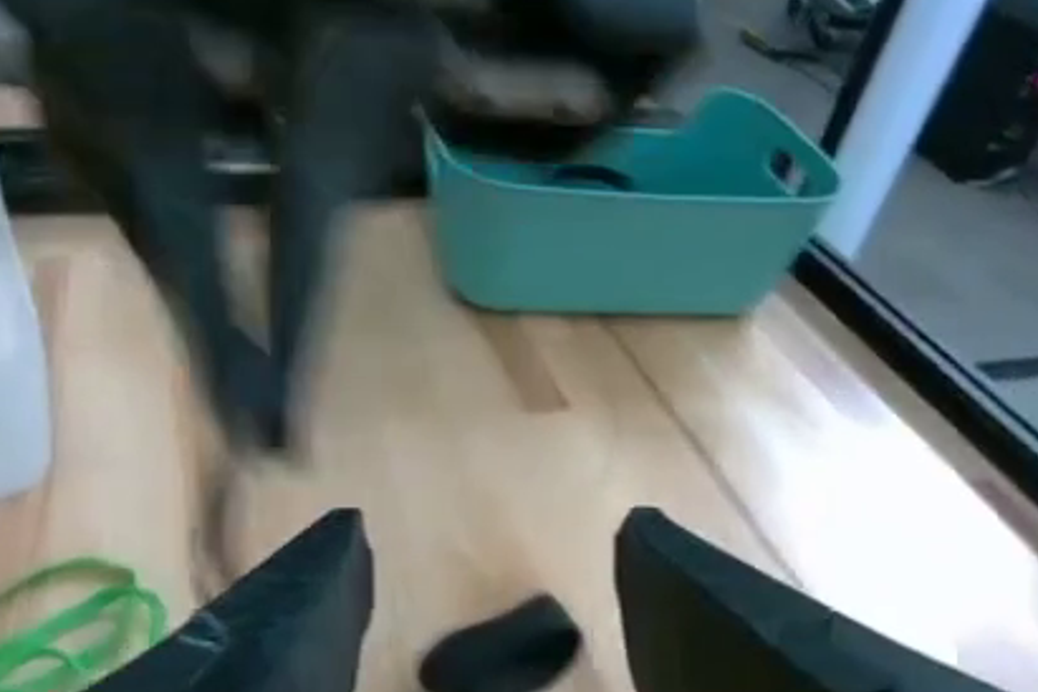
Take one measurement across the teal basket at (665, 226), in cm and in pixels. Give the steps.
Actual size ≈ 19.7 cm
Opposite edges: (434, 225), (835, 193)
Size in the image = √((835 − 434)² + (225 − 193)²) = 402 px
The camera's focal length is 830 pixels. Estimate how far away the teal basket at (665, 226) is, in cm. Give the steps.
Distance = focal length × actual size ÷ size in the image = 830 × 19.7 ÷ 402 = 40.7 cm
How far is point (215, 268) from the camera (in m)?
0.141
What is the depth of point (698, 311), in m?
0.434
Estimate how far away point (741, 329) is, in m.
0.440
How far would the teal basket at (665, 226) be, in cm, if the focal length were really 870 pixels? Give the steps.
Distance = focal length × actual size ÷ size in the image = 870 × 19.7 ÷ 402 = 42.6 cm
